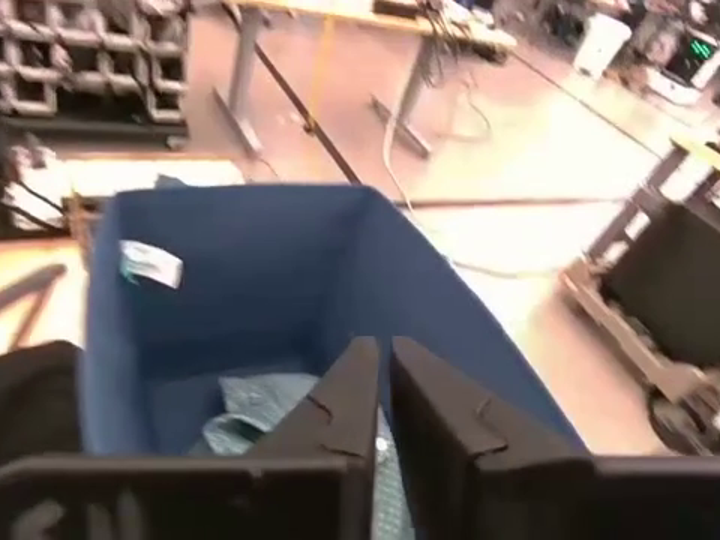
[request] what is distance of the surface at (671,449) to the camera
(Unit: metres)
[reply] 2.00m
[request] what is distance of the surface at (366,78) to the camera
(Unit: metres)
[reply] 3.92m
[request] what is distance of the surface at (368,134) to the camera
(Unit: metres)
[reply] 3.19m
